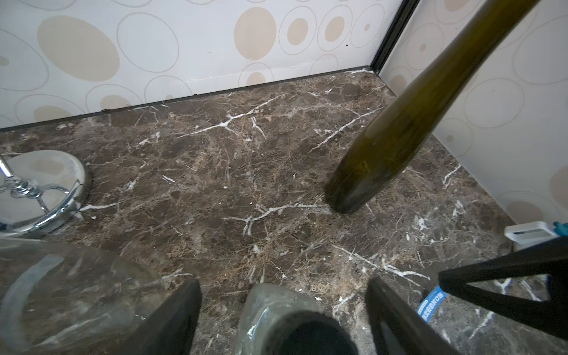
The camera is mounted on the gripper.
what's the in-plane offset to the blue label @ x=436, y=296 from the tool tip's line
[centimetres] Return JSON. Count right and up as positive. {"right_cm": 24.9, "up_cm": -21.6}
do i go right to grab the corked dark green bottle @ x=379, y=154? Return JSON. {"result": true}
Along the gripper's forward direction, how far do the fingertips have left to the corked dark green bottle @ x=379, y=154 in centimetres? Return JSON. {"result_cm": 17.2}
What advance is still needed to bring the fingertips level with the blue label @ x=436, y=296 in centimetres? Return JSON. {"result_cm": 14.0}
